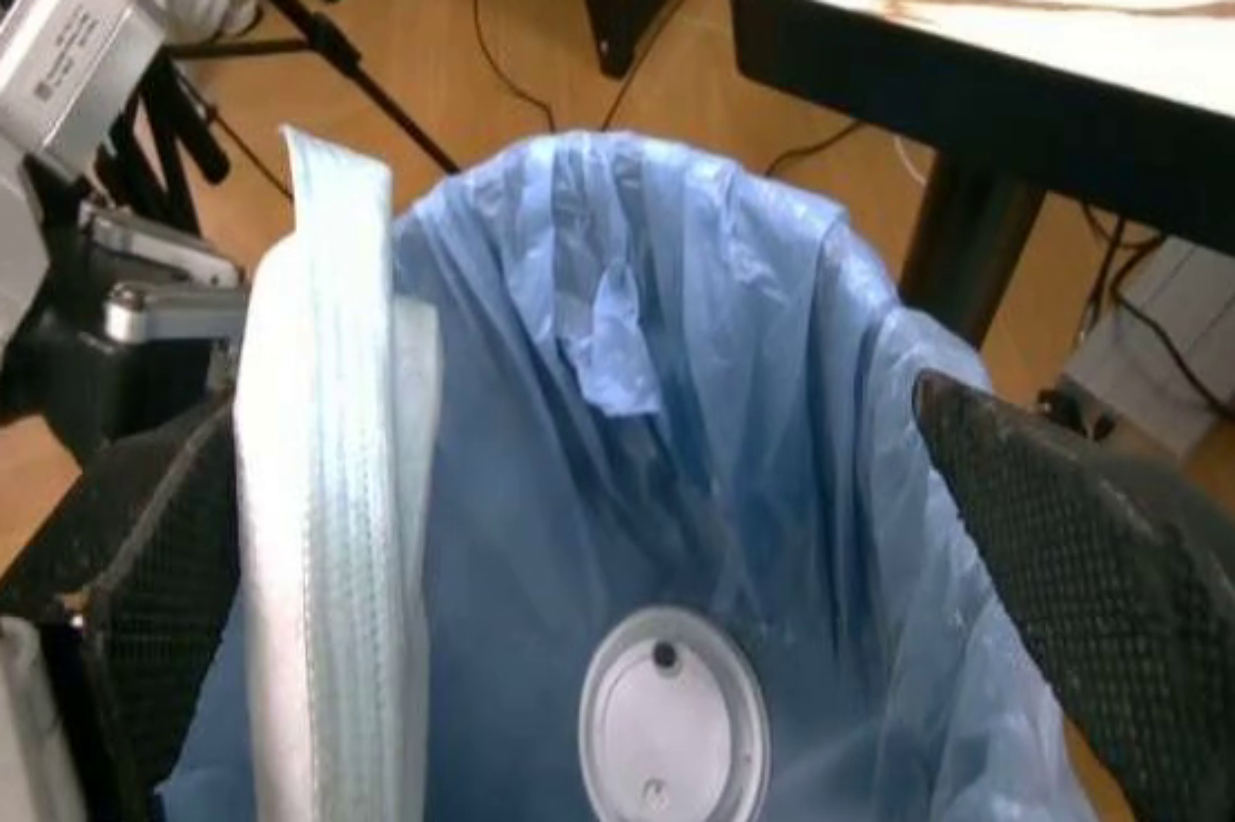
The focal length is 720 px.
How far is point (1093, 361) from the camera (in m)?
0.850
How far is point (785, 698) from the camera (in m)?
0.300
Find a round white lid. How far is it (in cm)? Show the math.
Location: (674, 705)
Endpoints: (580, 730), (767, 730)
Span in pixels = 767 - 580 = 187 px
Real span ≈ 8.0 cm
Distance from the camera = focal length · real span / span in pixels = 720 · 8.0 / 187 = 30.8 cm
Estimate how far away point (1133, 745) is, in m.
0.075
